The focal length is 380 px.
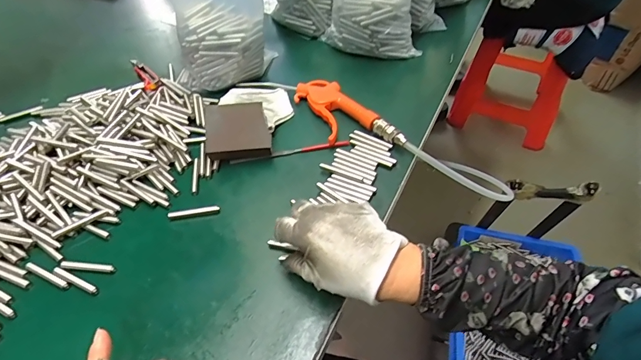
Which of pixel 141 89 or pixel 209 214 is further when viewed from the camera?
pixel 141 89

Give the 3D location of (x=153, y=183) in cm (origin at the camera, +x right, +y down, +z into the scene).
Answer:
(-21.1, 0.5, 47.6)

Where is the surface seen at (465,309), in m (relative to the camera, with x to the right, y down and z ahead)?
(0.123, 0.110, 0.320)

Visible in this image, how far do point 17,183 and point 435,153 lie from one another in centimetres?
162.4

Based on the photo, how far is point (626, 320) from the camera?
256mm

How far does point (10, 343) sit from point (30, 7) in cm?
83.2

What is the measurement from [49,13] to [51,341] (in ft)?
2.66

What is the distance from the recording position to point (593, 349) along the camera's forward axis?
0.27 metres

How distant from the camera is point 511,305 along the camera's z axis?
313 mm

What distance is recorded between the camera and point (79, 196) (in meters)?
0.46

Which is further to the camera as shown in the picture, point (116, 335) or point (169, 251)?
point (169, 251)

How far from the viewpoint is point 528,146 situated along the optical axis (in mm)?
1668

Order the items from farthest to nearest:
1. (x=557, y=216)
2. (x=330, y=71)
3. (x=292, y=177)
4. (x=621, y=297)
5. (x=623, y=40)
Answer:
(x=623, y=40) > (x=557, y=216) > (x=330, y=71) > (x=292, y=177) > (x=621, y=297)

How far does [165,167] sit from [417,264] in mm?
344

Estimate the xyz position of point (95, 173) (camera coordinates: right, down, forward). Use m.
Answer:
(-0.283, -0.009, 0.476)

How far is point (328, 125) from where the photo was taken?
21.29 inches

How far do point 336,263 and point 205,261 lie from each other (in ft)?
0.54

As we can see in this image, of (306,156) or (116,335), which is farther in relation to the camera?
(306,156)

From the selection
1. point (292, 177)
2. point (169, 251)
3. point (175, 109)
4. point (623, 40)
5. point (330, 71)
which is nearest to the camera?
point (169, 251)

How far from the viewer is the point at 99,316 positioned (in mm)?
370

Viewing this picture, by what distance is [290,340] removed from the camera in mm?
346

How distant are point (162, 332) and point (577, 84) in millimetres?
2420

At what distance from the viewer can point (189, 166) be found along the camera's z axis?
1.620 feet
